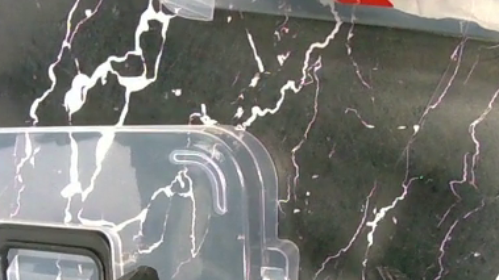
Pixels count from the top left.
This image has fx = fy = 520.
Would the right arm have the shorter reach to the lid seen at (67, 225), if arms stood at the photo's left and right edges? no
Which half, top or bottom, does the black handle seen at (3, 238) occupy after the frame is given a three-quarter turn clockwise? bottom
Would the NumPy slice img[:, :img.shape[1] // 2] include the lid seen at (67, 225)? yes
